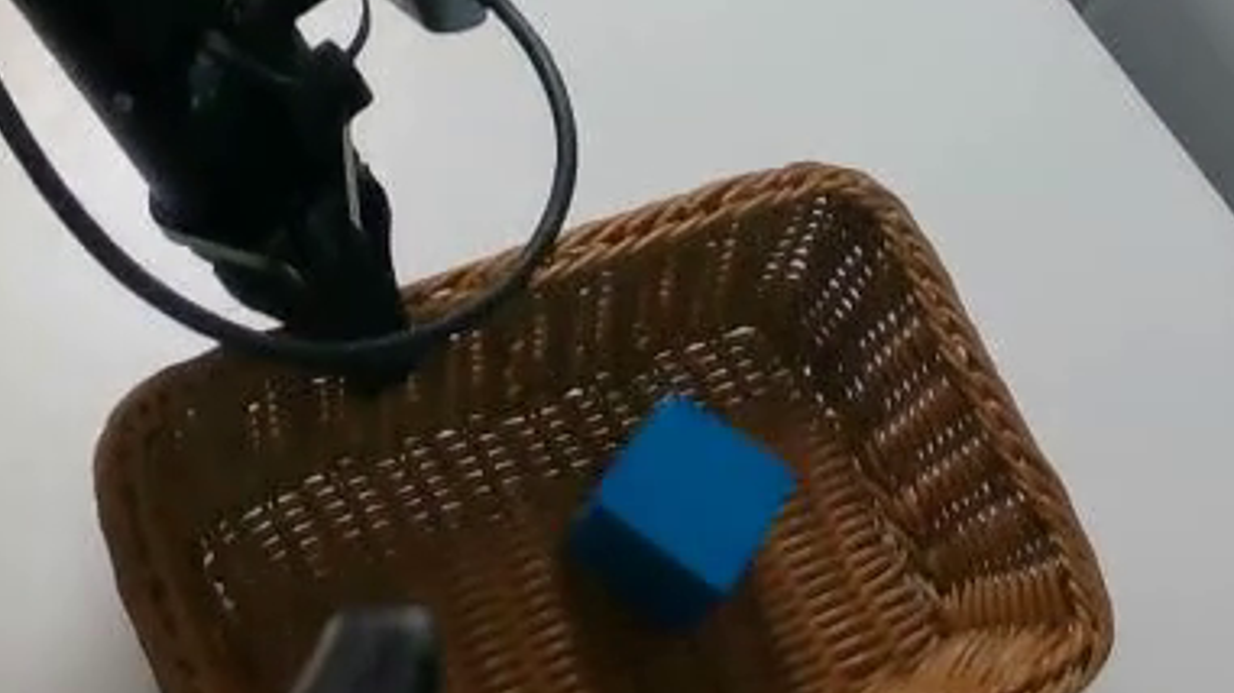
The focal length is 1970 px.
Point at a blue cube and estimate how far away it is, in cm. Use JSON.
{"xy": [675, 522], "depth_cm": 63.6}
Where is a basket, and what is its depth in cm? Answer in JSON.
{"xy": [921, 607], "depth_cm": 69.8}
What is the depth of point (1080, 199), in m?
0.837
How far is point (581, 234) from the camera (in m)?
0.694
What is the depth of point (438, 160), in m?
0.790
